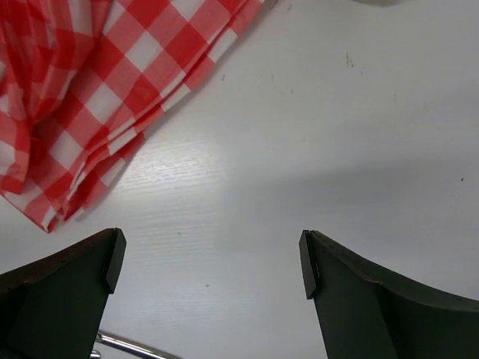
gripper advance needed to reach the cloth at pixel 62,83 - 19 cm
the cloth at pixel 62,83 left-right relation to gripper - Left
